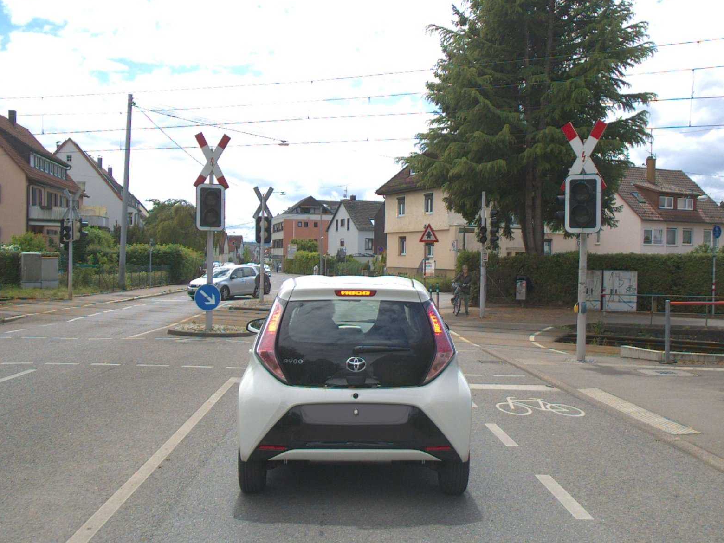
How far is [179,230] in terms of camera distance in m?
71.5

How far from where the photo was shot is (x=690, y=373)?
38.9 feet

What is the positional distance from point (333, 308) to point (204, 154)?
12335 mm

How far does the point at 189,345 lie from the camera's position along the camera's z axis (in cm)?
1455

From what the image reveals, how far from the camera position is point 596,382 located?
35.1 feet

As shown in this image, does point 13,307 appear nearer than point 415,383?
No

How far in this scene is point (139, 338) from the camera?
16.1 metres

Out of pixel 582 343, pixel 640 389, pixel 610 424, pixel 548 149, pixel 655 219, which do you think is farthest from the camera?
pixel 655 219

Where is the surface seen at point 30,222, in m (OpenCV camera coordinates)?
(-23.89, -3.36, 53.76)

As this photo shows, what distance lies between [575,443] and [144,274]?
42831 mm

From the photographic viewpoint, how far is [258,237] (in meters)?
30.0

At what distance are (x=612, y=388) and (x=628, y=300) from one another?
1720 cm

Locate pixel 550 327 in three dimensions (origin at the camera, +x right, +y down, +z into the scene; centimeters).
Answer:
(565, 161, 2254)

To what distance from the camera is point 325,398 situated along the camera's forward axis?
4.92 meters

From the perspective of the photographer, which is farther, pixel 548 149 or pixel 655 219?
pixel 655 219

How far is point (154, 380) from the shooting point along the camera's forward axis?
10221 millimetres

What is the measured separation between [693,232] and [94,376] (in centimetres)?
5907

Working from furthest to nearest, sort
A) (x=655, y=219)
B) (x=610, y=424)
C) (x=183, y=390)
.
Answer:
(x=655, y=219) → (x=183, y=390) → (x=610, y=424)

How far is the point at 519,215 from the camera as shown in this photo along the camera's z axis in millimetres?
31990

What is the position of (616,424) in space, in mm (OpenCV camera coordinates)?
(2641, 1517, 7814)

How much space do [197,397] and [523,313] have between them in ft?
61.7

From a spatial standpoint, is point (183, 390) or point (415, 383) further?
point (183, 390)

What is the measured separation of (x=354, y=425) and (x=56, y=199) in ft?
202
